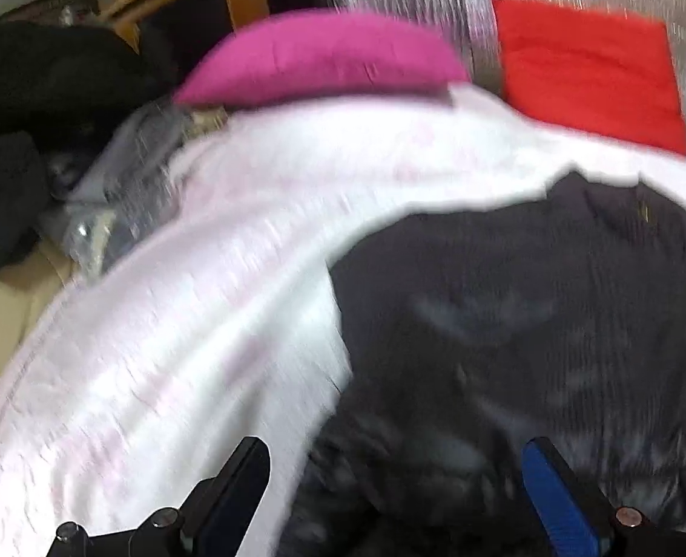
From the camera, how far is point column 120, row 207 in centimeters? 43.1 centimetres
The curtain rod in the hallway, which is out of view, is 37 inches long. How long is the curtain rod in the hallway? 37 inches
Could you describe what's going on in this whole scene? A dark garment is laid out on a pale, pink-patterned cover, with a magenta cushion and a red one behind it. Dark items and some clear plastic are piled off to the left. Two gripper fingers reach in from the bottom edge.
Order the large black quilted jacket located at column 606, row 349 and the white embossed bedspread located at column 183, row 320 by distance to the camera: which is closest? the large black quilted jacket
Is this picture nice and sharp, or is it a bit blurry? The picture is rather blurry, with fine details looking soft and smeared.
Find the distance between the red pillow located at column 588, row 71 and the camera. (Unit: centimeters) 45.1 centimetres
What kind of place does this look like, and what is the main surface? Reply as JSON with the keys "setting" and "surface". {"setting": "bedroom", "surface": "bed"}
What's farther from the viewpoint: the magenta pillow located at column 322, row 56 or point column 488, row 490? the magenta pillow located at column 322, row 56
